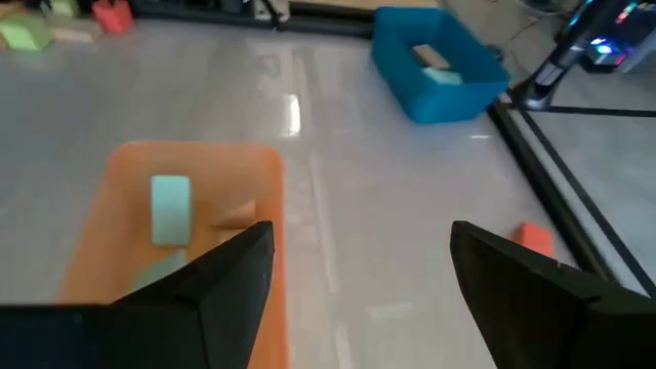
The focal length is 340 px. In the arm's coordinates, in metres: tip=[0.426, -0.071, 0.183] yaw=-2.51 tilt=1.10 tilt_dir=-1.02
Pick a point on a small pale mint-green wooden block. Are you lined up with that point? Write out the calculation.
Small pale mint-green wooden block: at (169, 186)
Going straight down, the gripper lands: below the image
Gap right in the image ~ -0.120 m
Gap up in the image ~ 0.122 m
Image right, in the arm's axes = (cos(yaw), sin(yaw)) = (cos(-2.51), sin(-2.51)) = (-0.807, -0.590)
Image up, in the arm's axes = (-sin(yaw), cos(yaw)) = (0.590, -0.807)
Move = gap right * image right + gap up * image up = -0.120 * (-0.807, -0.590) + 0.122 * (0.590, -0.807) = (0.169, -0.028) m
New position = tip + move = (0.426, -0.071) + (0.169, -0.028) = (0.595, -0.099) m
Length of the move = sqrt(0.169**2 + (-0.028)**2) = 0.171 m
Lined up (within 0.02 m)? 0.171 >= 0.02, so no
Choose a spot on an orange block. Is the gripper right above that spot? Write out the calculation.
Orange block: at (531, 236)
Going straight down, the gripper lands: below the image
Gap right in the image ~ 0.221 m
Gap up in the image ~ 0.128 m
Image right, in the arm's axes = (cos(yaw), sin(yaw)) = (cos(-2.51), sin(-2.51)) = (-0.807, -0.590)
Image up, in the arm's axes = (-sin(yaw), cos(yaw)) = (0.590, -0.807)
Move = gap right * image right + gap up * image up = 0.221 * (-0.807, -0.590) + 0.128 * (0.590, -0.807) = (-0.103, -0.234) m
New position = tip + move = (0.426, -0.071) + (-0.103, -0.234) = (0.323, -0.305) m
Length of the move = sqrt((-0.103)**2 + (-0.234)**2) = 0.256 m
Lined up (within 0.02 m)? 0.256 >= 0.02, so no
